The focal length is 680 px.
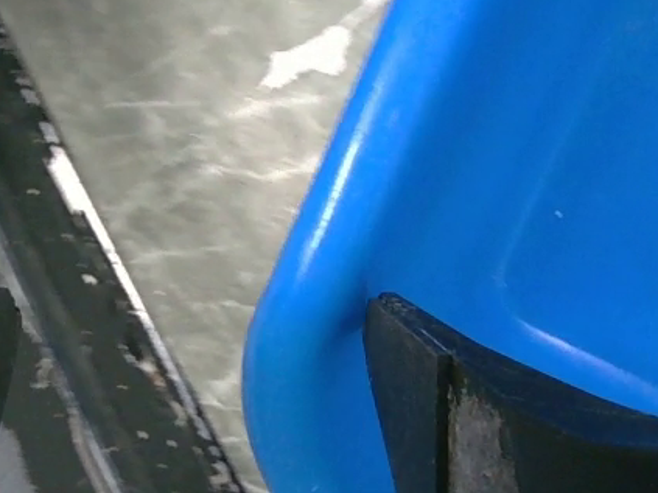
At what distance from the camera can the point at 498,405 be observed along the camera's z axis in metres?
0.09

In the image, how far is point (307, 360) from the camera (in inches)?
5.58

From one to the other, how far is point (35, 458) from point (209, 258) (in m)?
0.15

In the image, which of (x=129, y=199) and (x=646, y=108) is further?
(x=129, y=199)

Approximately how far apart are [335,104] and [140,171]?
96mm

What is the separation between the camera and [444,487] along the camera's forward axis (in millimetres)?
102

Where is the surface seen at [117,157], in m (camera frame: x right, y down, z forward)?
(-0.098, -0.041, 0.301)

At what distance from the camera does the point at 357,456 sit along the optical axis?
15.4 centimetres

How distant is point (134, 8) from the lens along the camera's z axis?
11.37 inches

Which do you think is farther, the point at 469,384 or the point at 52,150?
the point at 52,150

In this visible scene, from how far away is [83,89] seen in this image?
0.30 meters

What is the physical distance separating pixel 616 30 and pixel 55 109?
238 millimetres

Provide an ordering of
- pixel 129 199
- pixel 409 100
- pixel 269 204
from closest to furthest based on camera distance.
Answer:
pixel 409 100 → pixel 269 204 → pixel 129 199

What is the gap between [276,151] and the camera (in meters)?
0.28

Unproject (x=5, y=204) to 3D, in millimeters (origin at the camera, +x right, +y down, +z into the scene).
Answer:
(-166, -21, 324)

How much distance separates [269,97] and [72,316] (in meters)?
0.15

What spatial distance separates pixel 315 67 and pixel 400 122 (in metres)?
0.14

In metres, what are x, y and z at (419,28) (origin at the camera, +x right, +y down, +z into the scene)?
(0.017, -0.042, 0.134)

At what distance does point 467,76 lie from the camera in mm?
148

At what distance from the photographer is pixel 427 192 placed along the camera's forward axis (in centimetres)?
15.8

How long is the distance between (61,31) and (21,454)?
0.716 ft

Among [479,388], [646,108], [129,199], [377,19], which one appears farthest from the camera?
[129,199]

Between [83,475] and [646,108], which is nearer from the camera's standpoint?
[646,108]
